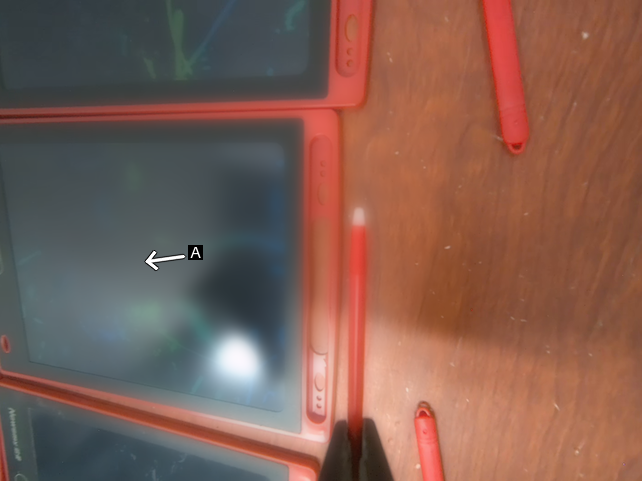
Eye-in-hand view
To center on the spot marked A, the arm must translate left.
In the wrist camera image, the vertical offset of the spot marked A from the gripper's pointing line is 2 centimetres up.
